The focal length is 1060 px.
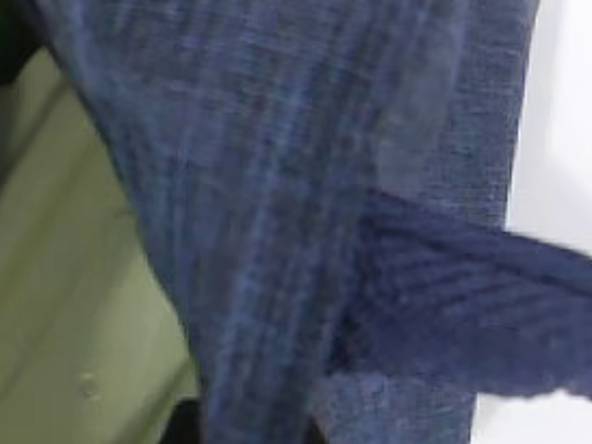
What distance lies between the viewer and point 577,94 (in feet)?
0.916

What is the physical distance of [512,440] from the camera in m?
0.275

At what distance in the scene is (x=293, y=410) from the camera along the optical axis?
0.323 ft

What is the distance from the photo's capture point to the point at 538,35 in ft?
0.922
